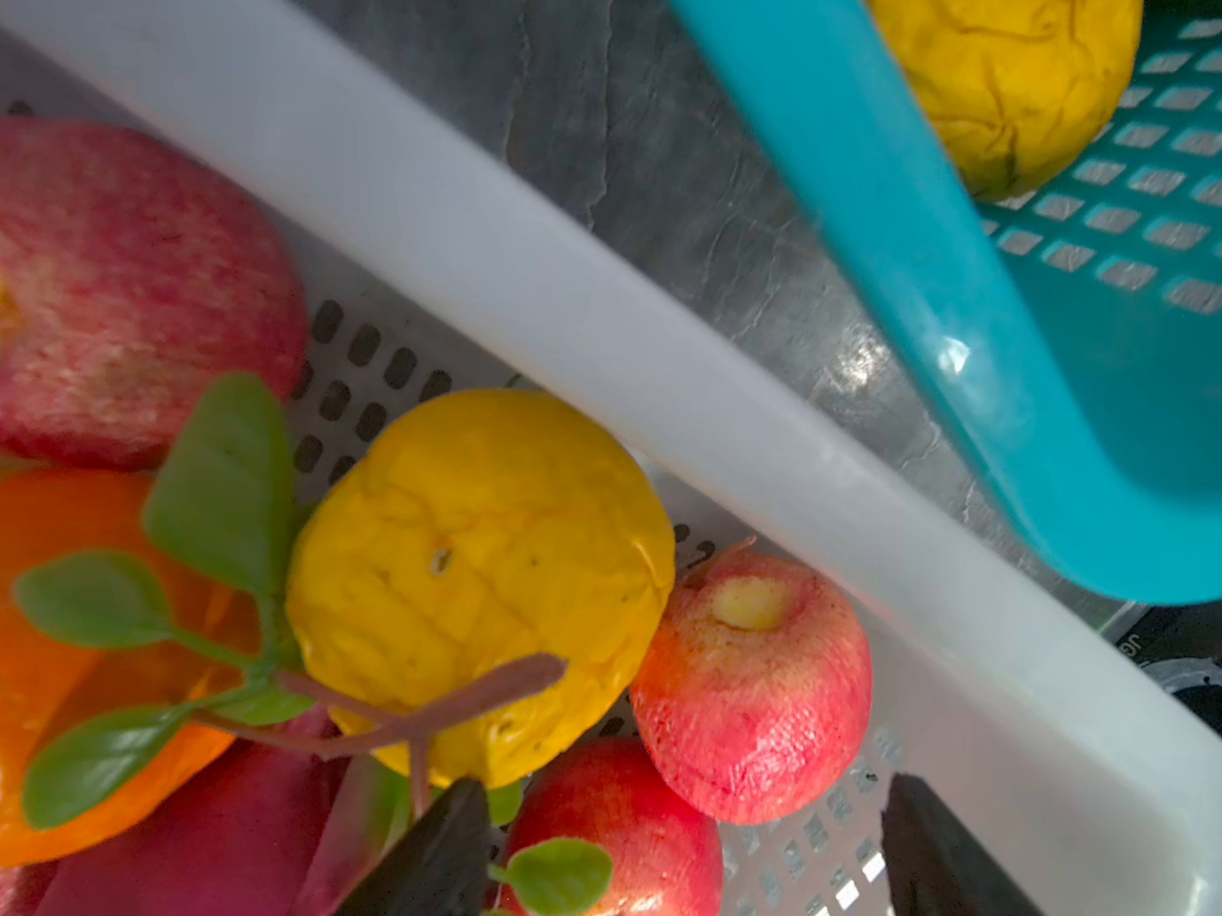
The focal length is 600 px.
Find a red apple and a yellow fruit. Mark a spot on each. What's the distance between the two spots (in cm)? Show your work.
Red apple: pixel (60, 273), depth ≈ 9.0 cm
Yellow fruit: pixel (486, 546), depth ≈ 9.2 cm
Gap in the image plane ≈ 7.4 cm
Depth gap = 9.2 - 9.0 = 0.2 cm
Straight-line distance = √(gap in the image plane² + depth gap²) = √(7.4² + 0.2²) = 7.4 cm
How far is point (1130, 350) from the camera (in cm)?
10.0
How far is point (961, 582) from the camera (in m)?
0.073
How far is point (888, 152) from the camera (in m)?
0.056
